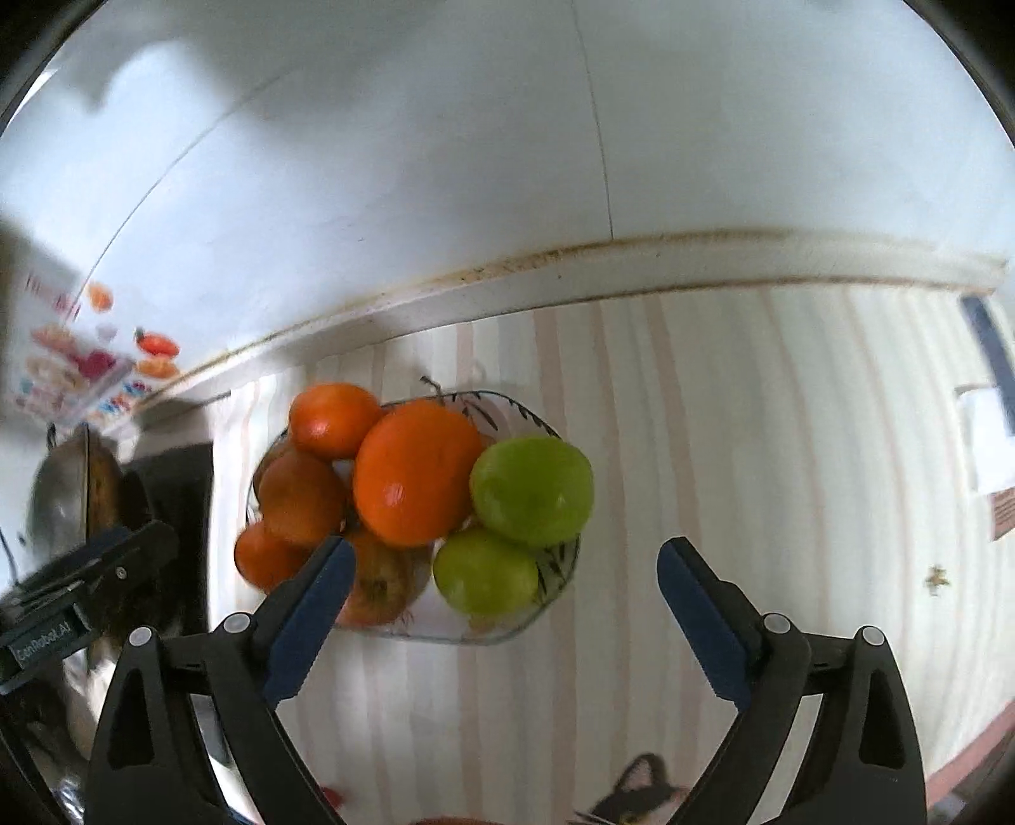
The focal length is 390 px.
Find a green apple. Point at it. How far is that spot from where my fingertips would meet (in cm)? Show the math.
Where the fingertips would meet: pixel (508, 539), depth ≈ 12.9 cm
Green apple: pixel (533, 491), depth ≈ 17.5 cm
Forward = object depth − fingertip depth = 17.5 − 12.9 = 4.6 cm
Right of the fingertips ≈ 1.2 cm
Down from the fingertips ≈ -1.0 cm
Straight-line distance = √(forward² + right² + down²) = √(4.6² + 1.2² + (-1.0)²) = 4.9 cm
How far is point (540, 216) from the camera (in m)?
0.22
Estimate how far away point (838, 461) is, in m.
0.20
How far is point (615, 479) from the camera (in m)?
0.24
